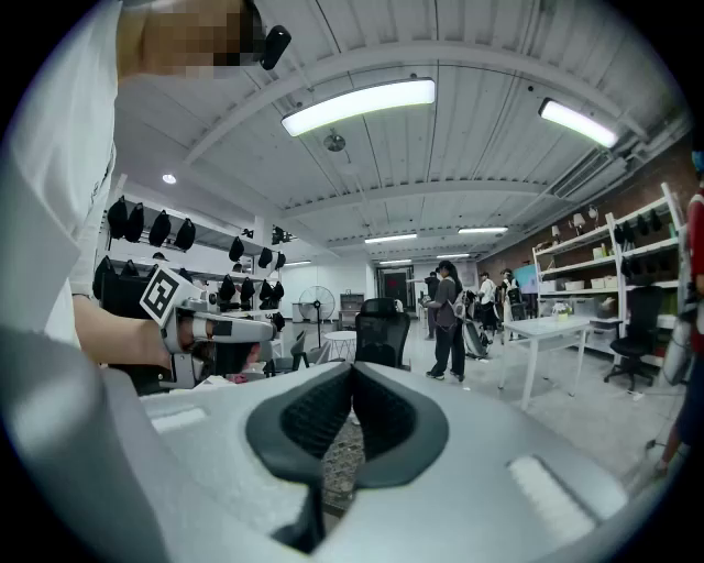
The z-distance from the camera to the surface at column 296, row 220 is 352.6 centimetres.
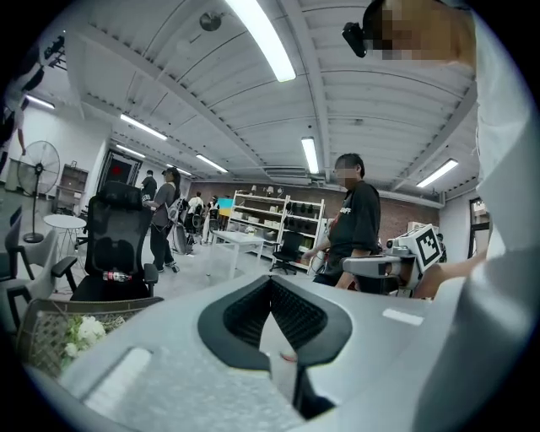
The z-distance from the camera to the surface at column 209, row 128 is 251.6 centimetres.
